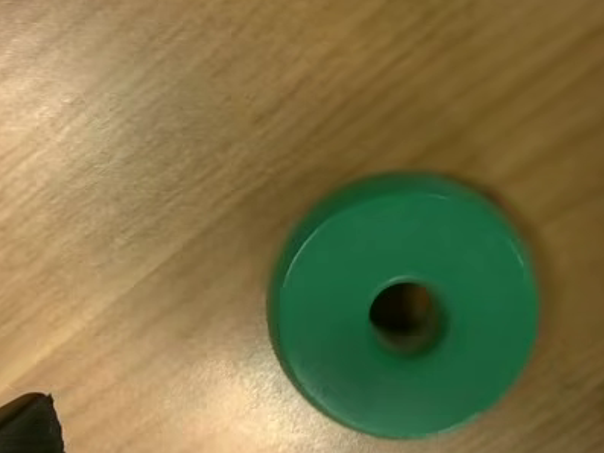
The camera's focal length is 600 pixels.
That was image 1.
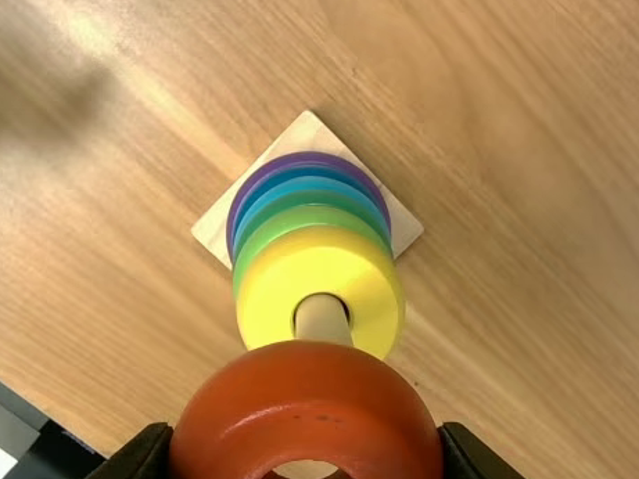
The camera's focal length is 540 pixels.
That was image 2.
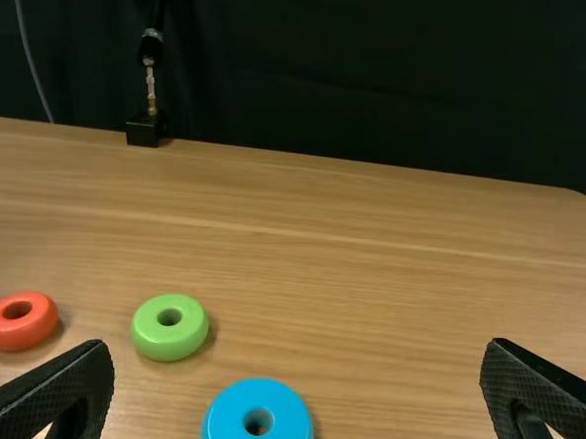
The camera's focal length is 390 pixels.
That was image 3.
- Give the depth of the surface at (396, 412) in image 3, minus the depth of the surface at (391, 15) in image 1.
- 12.2 cm
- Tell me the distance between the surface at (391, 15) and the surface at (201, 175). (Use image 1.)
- 5.6 cm
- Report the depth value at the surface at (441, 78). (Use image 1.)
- 13.1 cm
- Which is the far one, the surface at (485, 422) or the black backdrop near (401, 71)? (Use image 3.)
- The black backdrop near (401, 71)
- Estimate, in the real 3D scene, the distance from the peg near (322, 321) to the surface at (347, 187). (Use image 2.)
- 8.7 cm
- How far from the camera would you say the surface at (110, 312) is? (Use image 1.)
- 14.4 cm
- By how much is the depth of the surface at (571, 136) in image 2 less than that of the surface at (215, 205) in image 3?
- 16.3 cm
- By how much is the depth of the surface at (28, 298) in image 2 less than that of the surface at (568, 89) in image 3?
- 34.8 cm
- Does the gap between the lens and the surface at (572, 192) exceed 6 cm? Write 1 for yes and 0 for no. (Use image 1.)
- 1
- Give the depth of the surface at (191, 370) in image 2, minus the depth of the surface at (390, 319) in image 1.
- 16.4 cm
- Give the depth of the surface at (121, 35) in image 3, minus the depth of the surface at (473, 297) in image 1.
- 50.1 cm
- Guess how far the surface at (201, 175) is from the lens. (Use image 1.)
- 13.7 cm
